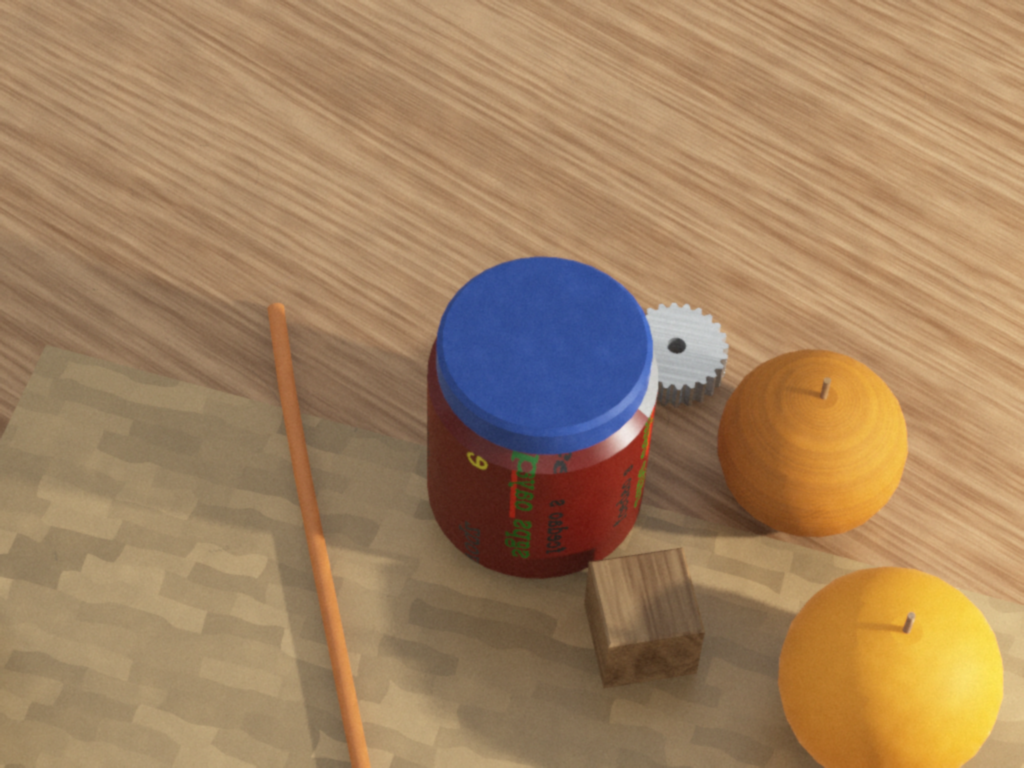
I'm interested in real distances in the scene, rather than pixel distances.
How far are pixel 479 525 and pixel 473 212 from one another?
16.1cm

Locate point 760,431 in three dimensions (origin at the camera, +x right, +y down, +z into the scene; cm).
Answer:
(8.5, 1.6, 85.5)

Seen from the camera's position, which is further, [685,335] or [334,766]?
[685,335]

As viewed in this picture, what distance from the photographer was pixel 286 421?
909 millimetres

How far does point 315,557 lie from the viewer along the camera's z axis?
0.878 meters

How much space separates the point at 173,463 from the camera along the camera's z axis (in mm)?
904

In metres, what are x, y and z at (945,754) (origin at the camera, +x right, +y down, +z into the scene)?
(0.139, 0.119, 0.802)

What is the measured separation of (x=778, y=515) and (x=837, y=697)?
0.085 m

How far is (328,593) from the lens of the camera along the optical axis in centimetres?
87.0

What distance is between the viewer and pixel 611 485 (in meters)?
0.837

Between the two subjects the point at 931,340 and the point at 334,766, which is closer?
the point at 334,766

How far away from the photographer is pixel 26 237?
3.139ft

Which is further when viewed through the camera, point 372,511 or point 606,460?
point 372,511

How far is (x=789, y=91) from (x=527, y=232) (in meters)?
0.128

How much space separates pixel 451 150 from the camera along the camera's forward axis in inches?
38.79

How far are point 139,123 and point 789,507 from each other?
1.021ft

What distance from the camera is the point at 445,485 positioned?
855mm
